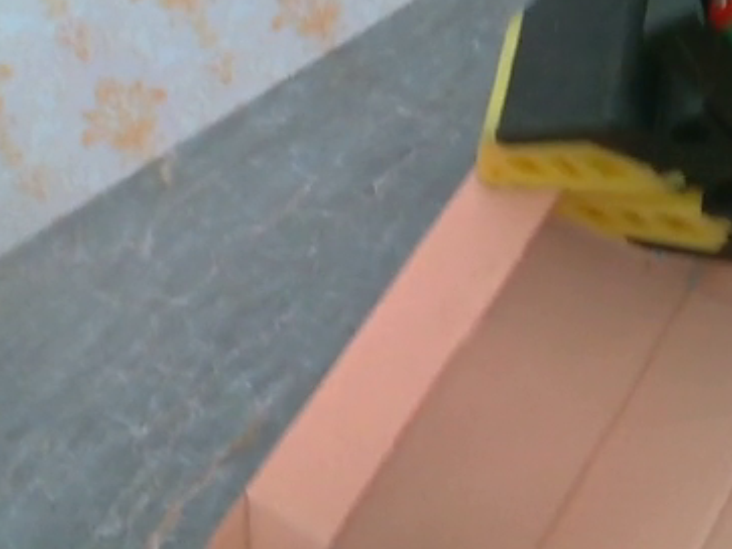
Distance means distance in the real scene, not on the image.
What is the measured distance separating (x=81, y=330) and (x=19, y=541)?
0.124 m

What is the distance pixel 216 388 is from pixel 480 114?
20.6 centimetres

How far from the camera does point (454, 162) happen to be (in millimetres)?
415

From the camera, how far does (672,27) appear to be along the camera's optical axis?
0.407 ft

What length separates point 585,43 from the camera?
0.528 ft

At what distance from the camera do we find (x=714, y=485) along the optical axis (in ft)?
0.835

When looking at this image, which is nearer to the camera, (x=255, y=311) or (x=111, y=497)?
(x=111, y=497)

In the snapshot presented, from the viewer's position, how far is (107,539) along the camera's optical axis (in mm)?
311

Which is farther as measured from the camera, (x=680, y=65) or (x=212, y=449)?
(x=212, y=449)

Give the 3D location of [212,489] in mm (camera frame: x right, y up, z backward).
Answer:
(-62, -87, -315)

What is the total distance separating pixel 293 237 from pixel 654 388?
0.198m

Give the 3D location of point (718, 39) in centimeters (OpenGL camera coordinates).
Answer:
(5.0, 3.4, -12.2)

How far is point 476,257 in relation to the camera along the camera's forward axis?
192mm

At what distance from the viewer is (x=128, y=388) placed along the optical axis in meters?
0.371

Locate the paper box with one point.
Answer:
(482, 489)

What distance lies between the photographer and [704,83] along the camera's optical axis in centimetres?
13.1

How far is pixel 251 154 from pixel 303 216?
83mm

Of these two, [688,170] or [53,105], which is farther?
[53,105]
